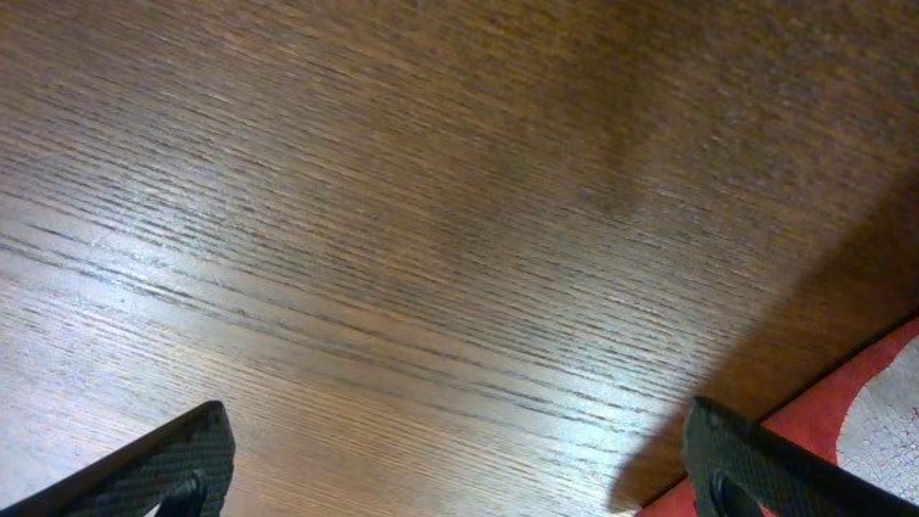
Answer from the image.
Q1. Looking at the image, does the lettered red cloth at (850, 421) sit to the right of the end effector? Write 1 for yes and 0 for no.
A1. 1

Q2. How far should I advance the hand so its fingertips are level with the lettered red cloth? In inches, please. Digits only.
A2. 0.9

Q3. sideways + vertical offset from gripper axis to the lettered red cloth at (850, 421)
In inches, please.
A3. 4.2 right / 0.8 down

